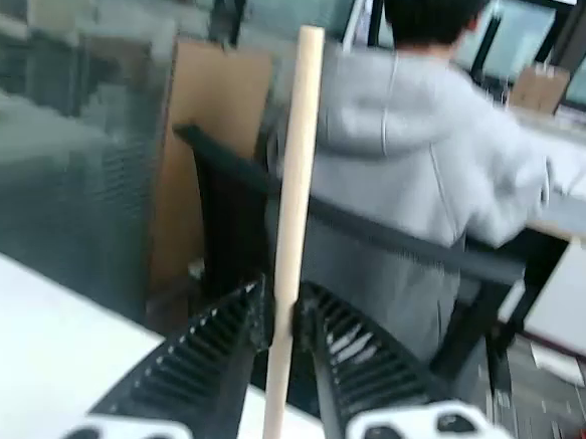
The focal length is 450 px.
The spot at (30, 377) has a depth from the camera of 403 millimetres.
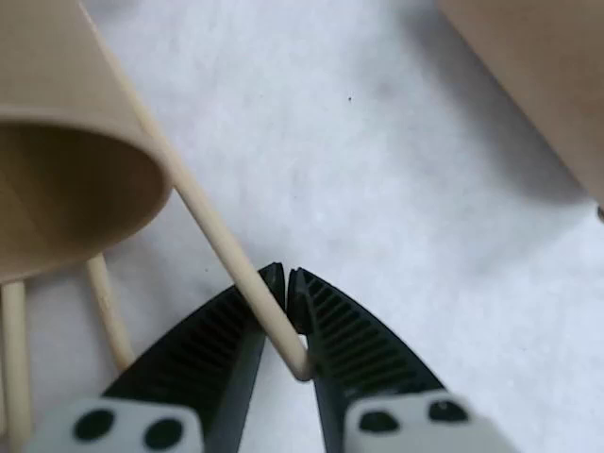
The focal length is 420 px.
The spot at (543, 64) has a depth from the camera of 114 millimetres.
